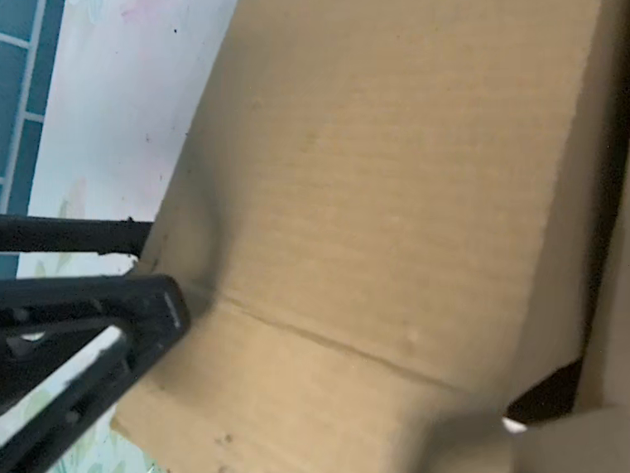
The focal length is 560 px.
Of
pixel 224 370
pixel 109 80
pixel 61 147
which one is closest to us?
pixel 224 370

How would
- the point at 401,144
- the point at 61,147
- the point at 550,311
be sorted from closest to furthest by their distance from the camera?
the point at 550,311, the point at 401,144, the point at 61,147

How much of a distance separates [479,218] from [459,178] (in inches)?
0.42

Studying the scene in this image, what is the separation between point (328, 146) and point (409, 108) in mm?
27

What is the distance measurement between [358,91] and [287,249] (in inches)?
1.67

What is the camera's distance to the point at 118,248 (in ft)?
0.700

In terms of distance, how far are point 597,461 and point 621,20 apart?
86mm

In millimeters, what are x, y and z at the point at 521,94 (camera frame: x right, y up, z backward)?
(43, 27, -108)

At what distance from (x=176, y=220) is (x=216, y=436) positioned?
7.0 centimetres

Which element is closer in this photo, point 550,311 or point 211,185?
point 550,311

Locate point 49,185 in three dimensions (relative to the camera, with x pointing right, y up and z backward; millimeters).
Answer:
(-223, 44, -555)

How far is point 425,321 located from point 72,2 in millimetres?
560

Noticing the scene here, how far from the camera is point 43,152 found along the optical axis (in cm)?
57.6

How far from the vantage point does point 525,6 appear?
0.373 ft

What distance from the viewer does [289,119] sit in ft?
0.543

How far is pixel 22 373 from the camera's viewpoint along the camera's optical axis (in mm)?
216

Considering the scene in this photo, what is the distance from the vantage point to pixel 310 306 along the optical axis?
13.6 centimetres

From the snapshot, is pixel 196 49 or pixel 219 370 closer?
pixel 219 370

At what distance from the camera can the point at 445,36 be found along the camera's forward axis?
0.128 metres

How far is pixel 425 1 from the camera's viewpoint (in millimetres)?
138

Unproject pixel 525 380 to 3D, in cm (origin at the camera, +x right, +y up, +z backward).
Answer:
(3.7, -2.4, -9.6)

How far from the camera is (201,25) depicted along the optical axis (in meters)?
0.374

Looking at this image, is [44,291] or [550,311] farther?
[44,291]
